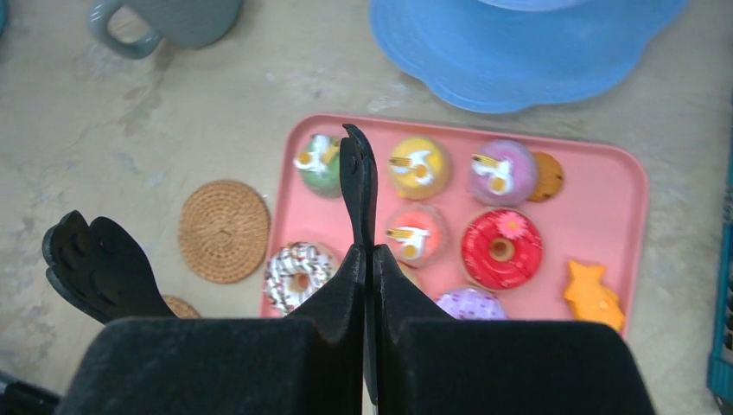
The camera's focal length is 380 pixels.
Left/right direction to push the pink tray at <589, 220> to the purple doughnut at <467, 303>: left.
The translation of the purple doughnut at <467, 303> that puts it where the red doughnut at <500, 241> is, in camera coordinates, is 1.0 inches right, 1.9 inches up and 0.1 inches forward.
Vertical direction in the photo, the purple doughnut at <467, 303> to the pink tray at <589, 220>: up.
